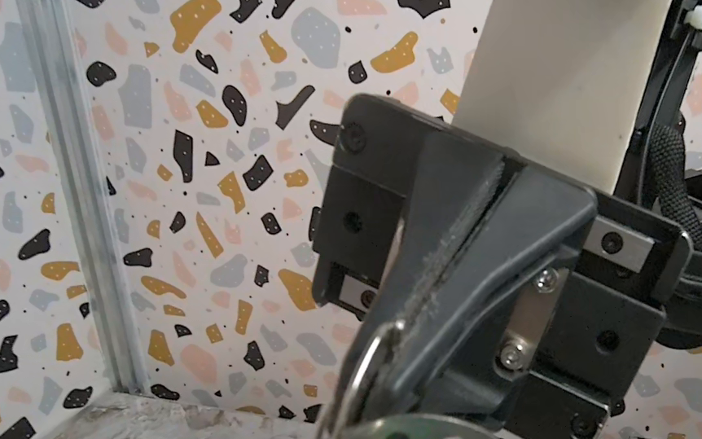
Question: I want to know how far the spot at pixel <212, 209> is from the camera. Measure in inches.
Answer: 30.2

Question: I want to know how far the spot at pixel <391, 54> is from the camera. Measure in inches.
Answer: 25.5

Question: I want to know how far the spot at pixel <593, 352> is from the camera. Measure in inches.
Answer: 5.4

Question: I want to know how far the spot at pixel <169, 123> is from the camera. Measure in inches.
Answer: 29.9

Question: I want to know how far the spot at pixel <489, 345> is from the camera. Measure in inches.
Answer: 5.1

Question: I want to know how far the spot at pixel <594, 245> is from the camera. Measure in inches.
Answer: 5.6

